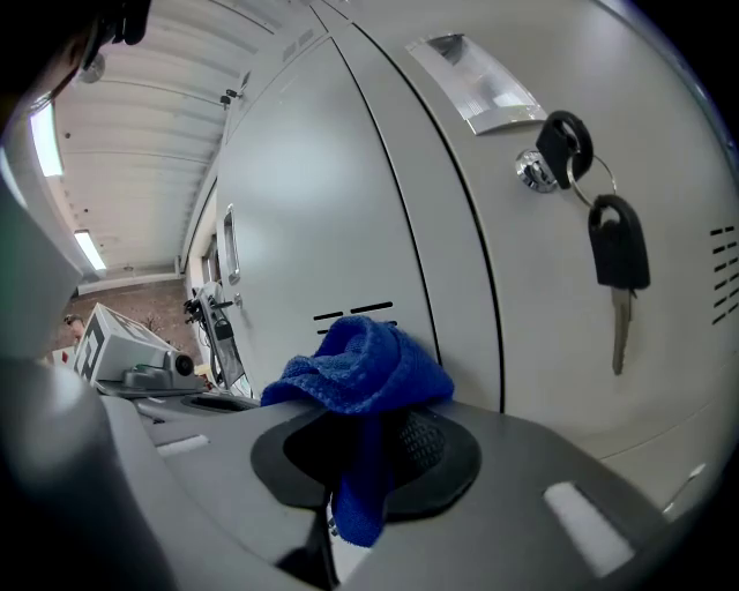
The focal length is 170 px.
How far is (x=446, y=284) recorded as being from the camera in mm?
85

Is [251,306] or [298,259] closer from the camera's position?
[298,259]

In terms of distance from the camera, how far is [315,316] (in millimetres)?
133

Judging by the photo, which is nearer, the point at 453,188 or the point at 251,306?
the point at 453,188

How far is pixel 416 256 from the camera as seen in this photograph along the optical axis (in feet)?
0.30

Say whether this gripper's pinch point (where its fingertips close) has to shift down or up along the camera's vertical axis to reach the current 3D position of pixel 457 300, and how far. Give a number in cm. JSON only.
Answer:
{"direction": "up", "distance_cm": 5.1}

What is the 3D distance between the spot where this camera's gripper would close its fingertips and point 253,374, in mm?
198

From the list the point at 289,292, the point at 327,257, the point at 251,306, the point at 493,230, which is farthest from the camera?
the point at 251,306

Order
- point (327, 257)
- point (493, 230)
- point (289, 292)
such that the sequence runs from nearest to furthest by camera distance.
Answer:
1. point (493, 230)
2. point (327, 257)
3. point (289, 292)

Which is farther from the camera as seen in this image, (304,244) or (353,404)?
(304,244)

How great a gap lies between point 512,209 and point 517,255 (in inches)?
0.87

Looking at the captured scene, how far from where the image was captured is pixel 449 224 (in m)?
0.08

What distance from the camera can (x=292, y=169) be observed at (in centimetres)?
12.7

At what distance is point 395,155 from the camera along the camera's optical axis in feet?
0.28

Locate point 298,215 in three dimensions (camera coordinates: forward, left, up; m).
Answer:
(0.129, 0.057, 0.066)

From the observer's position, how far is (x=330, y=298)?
0.12 meters

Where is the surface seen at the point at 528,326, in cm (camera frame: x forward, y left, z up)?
(6.7, -7.7, -1.4)

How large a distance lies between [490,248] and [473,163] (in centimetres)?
4.5

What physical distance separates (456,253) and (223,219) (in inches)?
12.01

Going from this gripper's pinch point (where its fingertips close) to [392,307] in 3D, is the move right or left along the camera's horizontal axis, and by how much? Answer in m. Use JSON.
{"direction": "right", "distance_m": 0.021}

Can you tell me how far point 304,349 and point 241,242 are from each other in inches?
6.00

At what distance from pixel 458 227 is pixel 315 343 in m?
0.13

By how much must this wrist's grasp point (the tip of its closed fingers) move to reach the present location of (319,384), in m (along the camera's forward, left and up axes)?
(-0.032, 0.016, 0.012)

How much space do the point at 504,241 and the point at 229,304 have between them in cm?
30.9

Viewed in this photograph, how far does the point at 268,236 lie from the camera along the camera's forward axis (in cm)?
15.1

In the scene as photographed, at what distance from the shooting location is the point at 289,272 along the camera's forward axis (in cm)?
14.1

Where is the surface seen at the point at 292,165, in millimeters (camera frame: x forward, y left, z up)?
(126, 67, 117)
